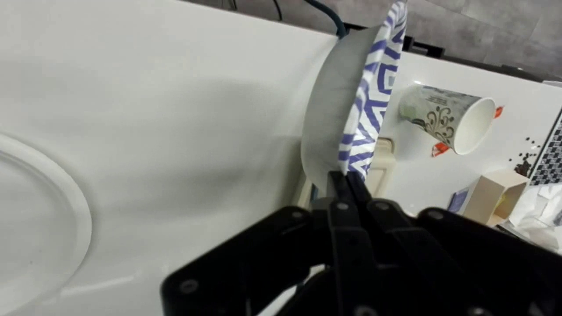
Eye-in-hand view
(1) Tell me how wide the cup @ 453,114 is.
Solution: 75 millimetres
